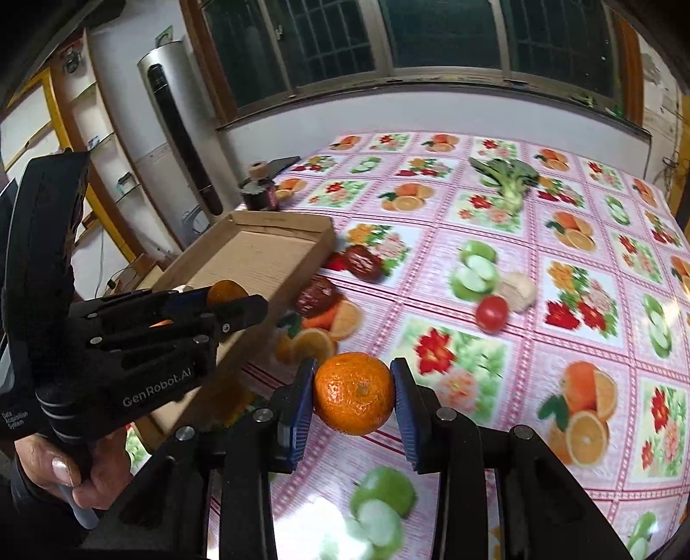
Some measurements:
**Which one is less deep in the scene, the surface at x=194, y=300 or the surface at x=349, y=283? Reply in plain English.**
Pretty sure it's the surface at x=194, y=300.

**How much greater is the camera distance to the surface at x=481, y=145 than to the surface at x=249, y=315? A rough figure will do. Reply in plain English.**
Just about 29 cm.

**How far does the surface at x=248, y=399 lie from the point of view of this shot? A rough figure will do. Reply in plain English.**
21 cm from the camera.

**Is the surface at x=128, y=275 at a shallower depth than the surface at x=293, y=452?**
No.

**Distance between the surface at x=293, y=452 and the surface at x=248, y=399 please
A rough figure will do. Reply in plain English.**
Around 16 cm.

